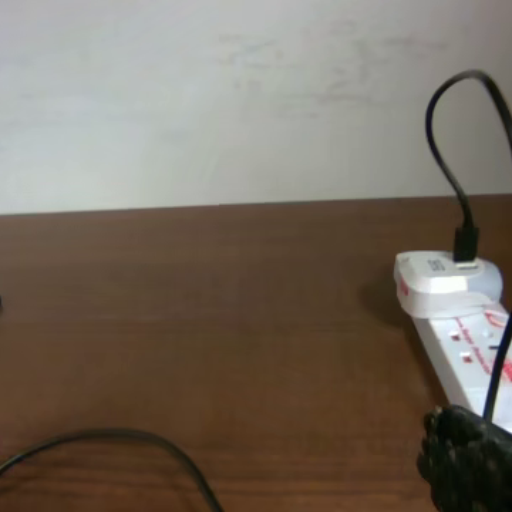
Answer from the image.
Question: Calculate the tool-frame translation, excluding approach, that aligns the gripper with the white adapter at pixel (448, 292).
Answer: 16.9 centimetres right and 9.3 centimetres down.

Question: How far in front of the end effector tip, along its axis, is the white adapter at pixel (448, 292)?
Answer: ~22.3 centimetres.

